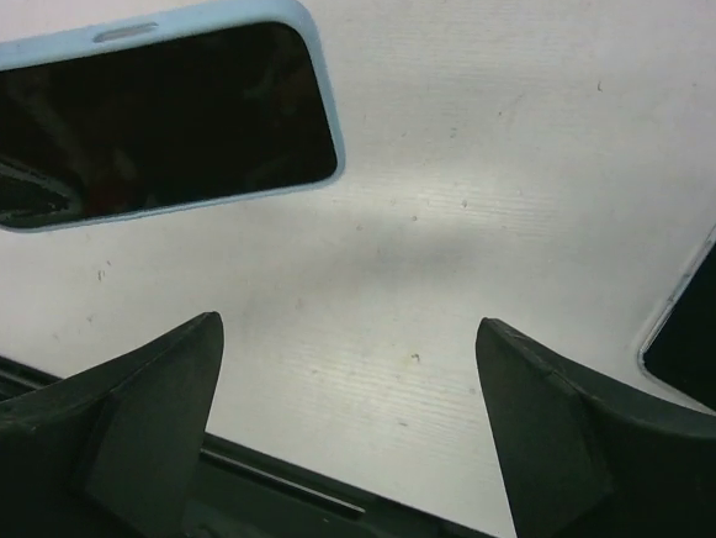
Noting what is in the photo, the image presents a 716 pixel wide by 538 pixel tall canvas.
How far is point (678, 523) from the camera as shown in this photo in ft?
0.200

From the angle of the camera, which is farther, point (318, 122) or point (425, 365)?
point (425, 365)

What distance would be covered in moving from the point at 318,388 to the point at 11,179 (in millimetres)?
263

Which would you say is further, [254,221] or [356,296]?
[254,221]

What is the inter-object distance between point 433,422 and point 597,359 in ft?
0.389

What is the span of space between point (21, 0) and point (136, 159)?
52.7cm

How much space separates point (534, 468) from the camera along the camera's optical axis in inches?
3.99

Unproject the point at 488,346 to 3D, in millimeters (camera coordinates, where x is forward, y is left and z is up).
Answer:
(136, -36, -22)

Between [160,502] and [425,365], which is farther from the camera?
[425,365]

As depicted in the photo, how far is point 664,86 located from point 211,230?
354mm

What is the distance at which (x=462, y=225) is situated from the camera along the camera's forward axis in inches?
13.65

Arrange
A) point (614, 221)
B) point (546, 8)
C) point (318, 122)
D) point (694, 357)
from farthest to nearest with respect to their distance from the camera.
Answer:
1. point (546, 8)
2. point (614, 221)
3. point (694, 357)
4. point (318, 122)

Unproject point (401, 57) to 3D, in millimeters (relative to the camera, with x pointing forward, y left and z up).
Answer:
(369, -33, 162)

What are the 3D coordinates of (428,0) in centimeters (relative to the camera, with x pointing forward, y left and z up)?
(36.3, -5.3, 20.3)

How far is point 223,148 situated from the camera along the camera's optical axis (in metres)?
0.166

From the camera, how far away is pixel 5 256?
1.692 ft

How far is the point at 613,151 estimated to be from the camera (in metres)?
0.314

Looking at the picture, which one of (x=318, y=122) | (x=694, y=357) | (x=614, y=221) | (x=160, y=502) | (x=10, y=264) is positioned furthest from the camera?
(x=10, y=264)

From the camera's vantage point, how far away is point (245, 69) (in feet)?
0.463

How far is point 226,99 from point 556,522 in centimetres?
14.0

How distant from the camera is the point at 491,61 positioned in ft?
1.130

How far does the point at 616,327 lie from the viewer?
0.309m

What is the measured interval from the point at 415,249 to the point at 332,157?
193mm
